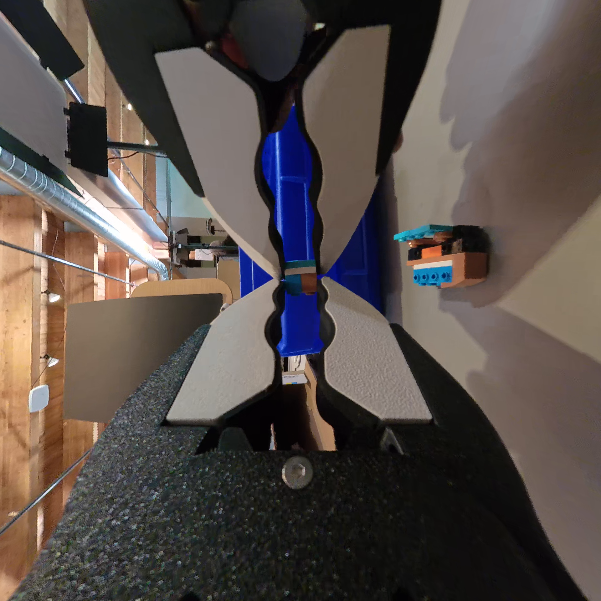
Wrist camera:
I want to know how far the dark panel seen at (140, 351) is from the camera. Answer in a sentence.
The depth of the dark panel seen at (140, 351) is 58.1 cm.

What's nearer the camera in this picture, the point at (134, 204) or the blue plastic bin seen at (292, 211)? Answer in a sentence.
In this photo, of the point at (134, 204) and the blue plastic bin seen at (292, 211), the one closer to the camera is the blue plastic bin seen at (292, 211).

Guess how far the point at (575, 421) is from the lens. Answer in a sentence.
Measured from the camera, the point at (575, 421) is 10.8 cm away.

What is the depth value of the point at (540, 236)? Answer in a sentence.
Measured from the camera, the point at (540, 236) is 11.8 cm away.

Depth estimate for the white table seen at (520, 357), please. Answer in a sentence.
The distance between the lens and the white table seen at (520, 357) is 12.8 cm.

The point at (7, 509) or the point at (176, 106), which one's closer? Answer in a sentence.
In the depth comparison of the point at (176, 106) and the point at (7, 509), the closer one is the point at (176, 106).

